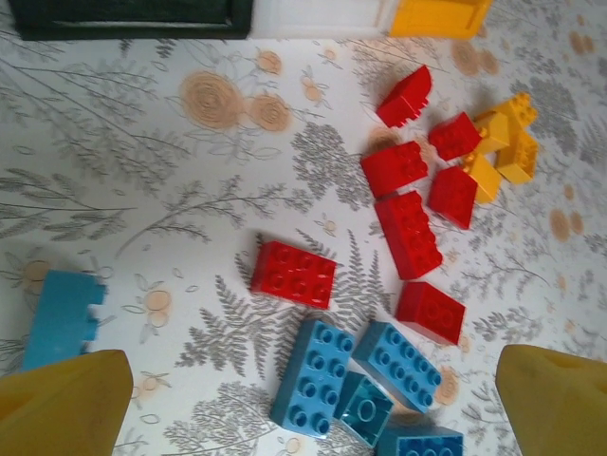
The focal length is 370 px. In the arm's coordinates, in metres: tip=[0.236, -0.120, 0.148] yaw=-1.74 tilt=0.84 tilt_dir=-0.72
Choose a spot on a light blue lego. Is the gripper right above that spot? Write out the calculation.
Light blue lego: at (304, 406)
Spot straight below the gripper: (191, 340)
Gap right in the image ≈ 0.063 m
Gap up in the image ≈ -0.038 m
Image right, in the arm's axes = (cos(yaw), sin(yaw)) = (cos(-1.74), sin(-1.74)) = (-0.168, -0.986)
Image up, in the arm's axes = (-sin(yaw), cos(yaw)) = (0.986, -0.168)
Move = gap right × image right + gap up × image up = 0.063 × (-0.168, -0.986) + (-0.038) × (0.986, -0.168) = (-0.048, -0.056) m
Goal = tip + move = (0.236, -0.120) + (-0.048, -0.056) = (0.188, -0.176) m
Distance to move = √((-0.048)² + (-0.056)²) = 0.074 m
Lined up (within 0.02 m)? 0.074 ≥ 0.02, so no
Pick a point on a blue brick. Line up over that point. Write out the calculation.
Blue brick: at (62, 327)
Spot straight below the gripper: (191, 340)
Gap right in the image ≈ -0.061 m
Gap up in the image ≈ 0.009 m
Image right, in the arm's axes = (cos(yaw), sin(yaw)) = (cos(-1.74), sin(-1.74)) = (-0.168, -0.986)
Image up, in the arm's axes = (-sin(yaw), cos(yaw)) = (0.986, -0.168)
Move = gap right × image right + gap up × image up = -0.061 × (-0.168, -0.986) + 0.009 × (0.986, -0.168) = (0.019, 0.059) m
Goal = tip + move = (0.236, -0.120) + (0.019, 0.059) = (0.255, -0.061) m
Distance to move = √(0.019² + 0.059²) = 0.062 m
Already lined up (within 0.02 m)? 0.062 ≥ 0.02, so no
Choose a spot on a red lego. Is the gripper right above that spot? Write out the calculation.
Red lego: at (289, 273)
Spot straight below the gripper: (191, 340)
Gap right in the image ≈ 0.051 m
Gap up in the image ≈ 0.038 m
Image right, in the arm's axes = (cos(yaw), sin(yaw)) = (cos(-1.74), sin(-1.74)) = (-0.168, -0.986)
Image up, in the arm's axes = (-sin(yaw), cos(yaw)) = (0.986, -0.168)
Move = gap right × image right + gap up × image up = 0.051 × (-0.168, -0.986) + 0.038 × (0.986, -0.168) = (0.029, -0.057) m
Goal = tip + move = (0.236, -0.120) + (0.029, -0.057) = (0.265, -0.177) m
Distance to move = √(0.029² + (-0.057)²) = 0.064 m
Lined up (within 0.02 m)? 0.064 ≥ 0.02, so no
